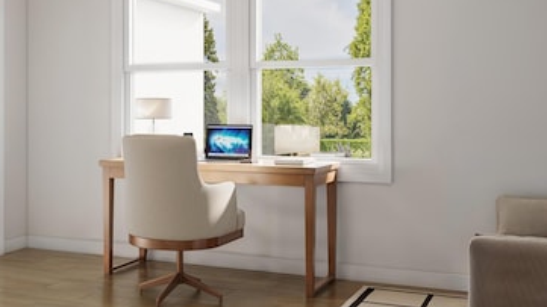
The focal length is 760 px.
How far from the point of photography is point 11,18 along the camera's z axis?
229 inches

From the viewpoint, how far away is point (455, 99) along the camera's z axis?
4.89 metres

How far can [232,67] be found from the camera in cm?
538

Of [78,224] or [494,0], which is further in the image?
[78,224]

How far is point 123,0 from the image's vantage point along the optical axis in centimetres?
568

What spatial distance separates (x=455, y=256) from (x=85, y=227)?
2.79m

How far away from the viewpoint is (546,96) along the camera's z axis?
471cm

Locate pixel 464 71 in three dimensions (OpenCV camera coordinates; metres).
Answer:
(1.19, -0.52, 4.86)

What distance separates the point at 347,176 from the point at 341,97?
1.76 feet

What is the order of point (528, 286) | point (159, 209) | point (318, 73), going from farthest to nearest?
point (318, 73), point (159, 209), point (528, 286)

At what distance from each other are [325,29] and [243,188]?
1266 millimetres

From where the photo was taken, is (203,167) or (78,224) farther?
(78,224)

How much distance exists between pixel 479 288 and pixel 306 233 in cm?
171

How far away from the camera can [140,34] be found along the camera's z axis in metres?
5.83

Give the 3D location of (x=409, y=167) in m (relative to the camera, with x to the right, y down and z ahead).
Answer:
(0.87, 0.08, 5.00)

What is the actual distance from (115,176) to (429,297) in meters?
2.17

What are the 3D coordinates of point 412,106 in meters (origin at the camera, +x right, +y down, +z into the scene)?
(0.89, -0.31, 4.98)

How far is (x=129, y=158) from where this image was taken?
4.40 m

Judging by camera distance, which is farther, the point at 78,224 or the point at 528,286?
the point at 78,224

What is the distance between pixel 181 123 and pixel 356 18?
5.00 feet

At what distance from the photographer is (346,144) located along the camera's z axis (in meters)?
5.22

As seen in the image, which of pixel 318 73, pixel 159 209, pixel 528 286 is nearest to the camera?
pixel 528 286

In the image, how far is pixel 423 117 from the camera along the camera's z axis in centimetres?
496
